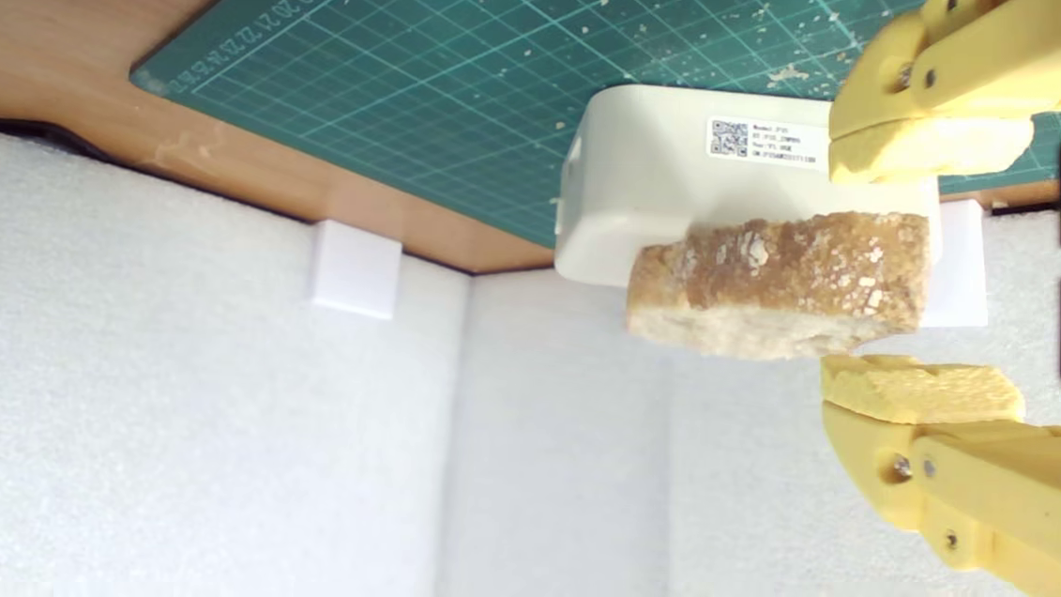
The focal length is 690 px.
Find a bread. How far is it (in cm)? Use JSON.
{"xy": [763, 290], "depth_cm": 22.1}
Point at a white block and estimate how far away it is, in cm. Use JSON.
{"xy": [355, 269], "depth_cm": 54.4}
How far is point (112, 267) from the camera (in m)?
0.440
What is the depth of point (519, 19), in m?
0.247
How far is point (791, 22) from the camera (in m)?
0.229
